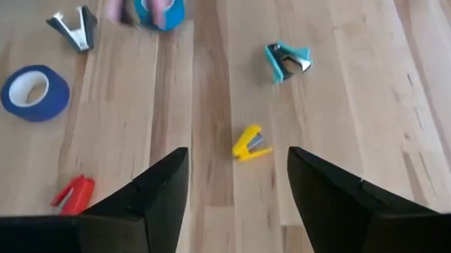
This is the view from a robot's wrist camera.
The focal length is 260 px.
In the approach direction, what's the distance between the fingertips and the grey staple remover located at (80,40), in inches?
9.3 in
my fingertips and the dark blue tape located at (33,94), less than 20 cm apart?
no
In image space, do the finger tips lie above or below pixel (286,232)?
above
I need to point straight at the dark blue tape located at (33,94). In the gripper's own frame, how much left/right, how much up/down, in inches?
left 9.0 in, down 1.3 in
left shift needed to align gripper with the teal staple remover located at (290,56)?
no
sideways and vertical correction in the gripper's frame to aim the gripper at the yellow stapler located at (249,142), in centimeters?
right 2.2 cm, down 6.7 cm
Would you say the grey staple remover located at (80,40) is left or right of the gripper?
left
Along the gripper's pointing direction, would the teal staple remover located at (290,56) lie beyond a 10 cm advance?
yes
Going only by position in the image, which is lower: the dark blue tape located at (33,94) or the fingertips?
the fingertips
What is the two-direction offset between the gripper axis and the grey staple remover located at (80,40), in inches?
left 7.0 in, up 1.0 in
